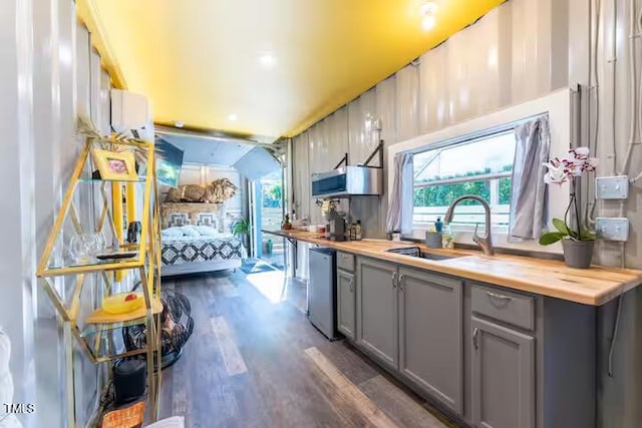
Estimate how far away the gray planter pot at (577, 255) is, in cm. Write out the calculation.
Endpoints: (562, 248), (593, 248)
Real size ~ 16.3 cm
Size in pixels = 593 - 562 = 31 px
Focal length ~ 270 px
Depth = focal length * real size / size in pixels = 270 * 16.3 / 31 = 142.0 cm
